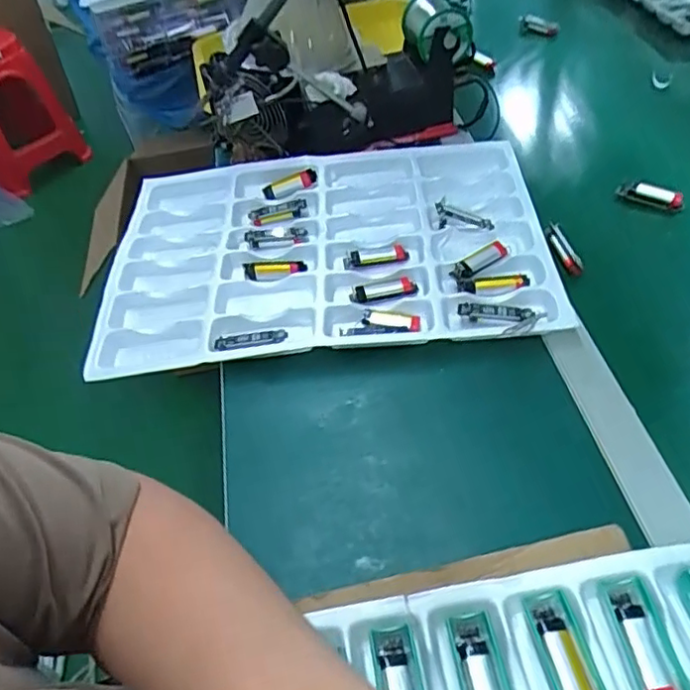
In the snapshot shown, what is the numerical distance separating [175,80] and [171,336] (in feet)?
4.22

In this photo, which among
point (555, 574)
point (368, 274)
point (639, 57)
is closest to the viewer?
point (555, 574)

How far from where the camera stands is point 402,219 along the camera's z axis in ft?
2.36

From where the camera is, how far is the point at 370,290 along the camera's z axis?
639 millimetres

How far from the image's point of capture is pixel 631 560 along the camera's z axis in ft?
1.35

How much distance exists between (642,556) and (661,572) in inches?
0.55

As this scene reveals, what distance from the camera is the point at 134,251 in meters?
0.73

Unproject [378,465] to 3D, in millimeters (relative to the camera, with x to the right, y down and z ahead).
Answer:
(27, 98, 515)

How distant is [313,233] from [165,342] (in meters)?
0.21

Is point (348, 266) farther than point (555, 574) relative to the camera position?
Yes

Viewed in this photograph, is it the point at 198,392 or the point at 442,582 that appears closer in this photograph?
the point at 442,582

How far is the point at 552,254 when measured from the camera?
64.5 cm

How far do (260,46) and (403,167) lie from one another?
0.22 meters

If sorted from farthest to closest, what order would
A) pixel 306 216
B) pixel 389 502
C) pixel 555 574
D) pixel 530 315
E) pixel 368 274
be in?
1. pixel 306 216
2. pixel 368 274
3. pixel 530 315
4. pixel 389 502
5. pixel 555 574

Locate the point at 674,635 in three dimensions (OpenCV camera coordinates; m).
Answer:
(0.200, 0.177, 0.384)

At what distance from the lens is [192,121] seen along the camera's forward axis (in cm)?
195.8

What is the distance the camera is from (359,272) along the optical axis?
0.66 meters

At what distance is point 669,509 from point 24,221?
2.66 m

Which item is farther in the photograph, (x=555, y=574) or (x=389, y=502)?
(x=389, y=502)

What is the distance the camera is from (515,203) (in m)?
0.72

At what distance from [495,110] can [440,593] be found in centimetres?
66.9

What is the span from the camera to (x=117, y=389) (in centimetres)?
61.0

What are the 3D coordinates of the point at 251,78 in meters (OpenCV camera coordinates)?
(-0.116, -0.330, 0.783)
